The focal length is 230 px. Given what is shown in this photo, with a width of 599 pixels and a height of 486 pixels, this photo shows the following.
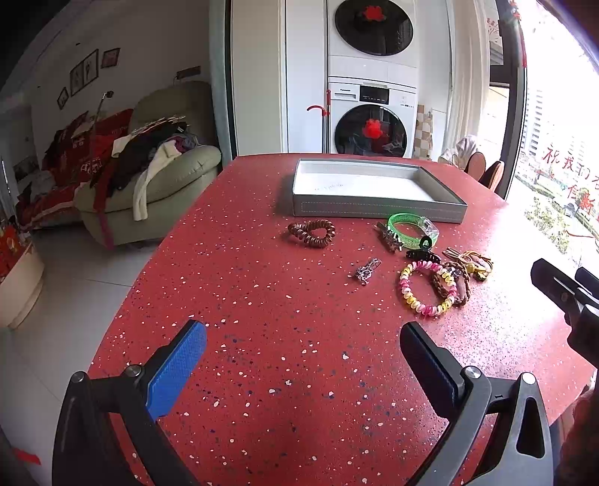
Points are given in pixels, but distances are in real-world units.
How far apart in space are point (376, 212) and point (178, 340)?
0.307m

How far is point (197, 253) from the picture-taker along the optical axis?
0.277m

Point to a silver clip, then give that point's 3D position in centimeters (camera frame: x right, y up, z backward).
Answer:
(366, 270), at (6.7, -1.5, -23.3)

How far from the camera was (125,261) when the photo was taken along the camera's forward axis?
1.120 meters

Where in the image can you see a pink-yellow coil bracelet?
[426,288]

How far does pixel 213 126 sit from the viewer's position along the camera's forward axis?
1.238 meters

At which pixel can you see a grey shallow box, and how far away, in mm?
(374, 209), 322 mm

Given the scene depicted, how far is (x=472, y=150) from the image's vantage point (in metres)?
0.910

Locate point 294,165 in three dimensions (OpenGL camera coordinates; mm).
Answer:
(-20, 228, -556)

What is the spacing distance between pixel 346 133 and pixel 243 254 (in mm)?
1369

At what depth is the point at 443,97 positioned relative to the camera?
3.854ft

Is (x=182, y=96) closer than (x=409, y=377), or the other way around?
(x=409, y=377)

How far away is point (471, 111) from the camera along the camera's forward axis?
912mm

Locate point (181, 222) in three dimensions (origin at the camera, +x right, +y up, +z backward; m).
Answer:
(-0.200, 0.055, -0.342)

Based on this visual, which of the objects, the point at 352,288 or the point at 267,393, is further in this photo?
the point at 352,288

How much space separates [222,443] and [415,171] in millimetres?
586

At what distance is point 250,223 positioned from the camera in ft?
1.082

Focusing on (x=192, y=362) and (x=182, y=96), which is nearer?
(x=192, y=362)

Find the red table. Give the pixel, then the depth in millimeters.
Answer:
[284,336], 182 millimeters

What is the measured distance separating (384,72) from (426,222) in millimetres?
1371

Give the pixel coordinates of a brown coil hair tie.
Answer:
(311,233)

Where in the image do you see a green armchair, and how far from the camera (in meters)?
(157, 187), 0.921 meters

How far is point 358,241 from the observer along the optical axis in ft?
0.941
